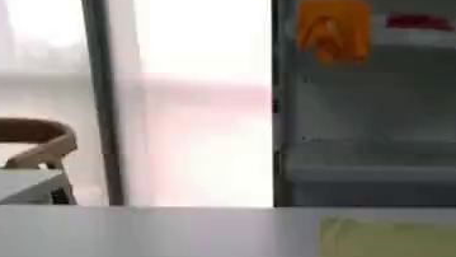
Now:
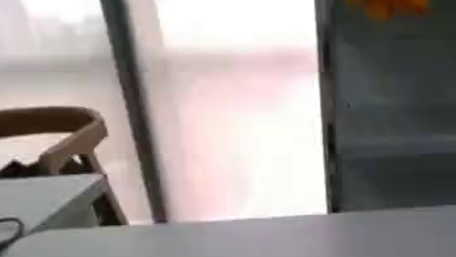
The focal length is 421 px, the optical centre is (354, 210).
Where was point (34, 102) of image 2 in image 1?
[10, 114]
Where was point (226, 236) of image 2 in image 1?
[157, 216]
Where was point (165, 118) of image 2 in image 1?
[135, 138]
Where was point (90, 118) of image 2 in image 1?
[61, 132]
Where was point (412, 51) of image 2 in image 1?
[363, 94]
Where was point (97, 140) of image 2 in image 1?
[65, 152]
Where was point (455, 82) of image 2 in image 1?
[401, 124]
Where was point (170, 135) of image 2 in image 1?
[139, 154]
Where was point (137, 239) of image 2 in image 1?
[83, 214]
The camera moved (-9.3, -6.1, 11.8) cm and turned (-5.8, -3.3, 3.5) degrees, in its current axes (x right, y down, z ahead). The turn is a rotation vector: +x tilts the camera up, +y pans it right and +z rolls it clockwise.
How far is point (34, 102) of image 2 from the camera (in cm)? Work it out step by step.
In image 1: (10, 114)
Lens distortion: too large to triangulate
Estimated depth ≈ 152.9 cm
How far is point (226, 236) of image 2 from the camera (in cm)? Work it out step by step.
In image 1: (157, 216)
Lens distortion: small
Without the rotation = (157, 216) rotated by (5.8, 3.3, -3.5) degrees = (185, 185)
Parallax in y = 185 - 236 = -51 px
Pixels from centre = 185 - 210 = -25 px
Depth = (focal length × move down - pixels from centre × move ahead) / parallax = (421 × (-6.1) - (-25) × 11.8) / (-51) = (-2568.1 - (-295)) / (-51) = -2273.1 / (-51) = 44.6 cm
